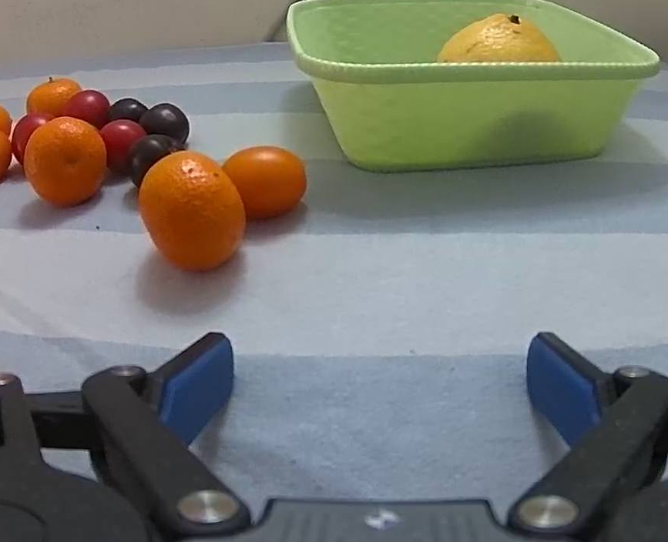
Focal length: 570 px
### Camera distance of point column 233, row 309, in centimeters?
18.5 centimeters

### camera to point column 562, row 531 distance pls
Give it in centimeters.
5.5 centimeters

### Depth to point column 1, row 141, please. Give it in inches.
10.2 inches

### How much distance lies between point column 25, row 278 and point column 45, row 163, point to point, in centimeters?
5.5 centimeters

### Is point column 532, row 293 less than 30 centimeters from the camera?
Yes

